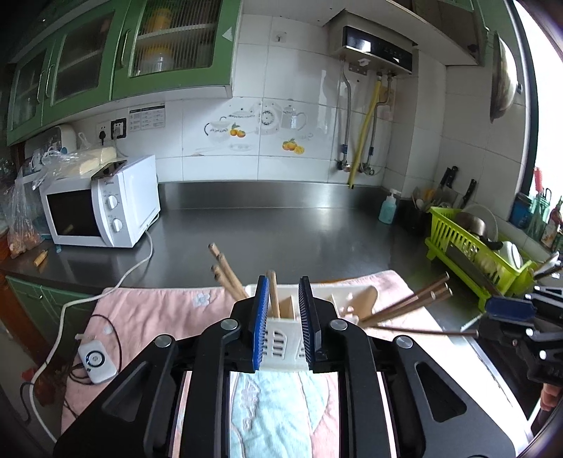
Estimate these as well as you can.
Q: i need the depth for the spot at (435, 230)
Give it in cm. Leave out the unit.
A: 65.1
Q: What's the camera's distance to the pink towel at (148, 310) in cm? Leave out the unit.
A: 37.2
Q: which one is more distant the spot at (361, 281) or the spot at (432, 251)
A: spot at (432, 251)
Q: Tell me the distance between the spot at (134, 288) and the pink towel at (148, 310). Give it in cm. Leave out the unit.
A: 10.4
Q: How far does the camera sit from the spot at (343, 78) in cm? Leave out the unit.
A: 78.0
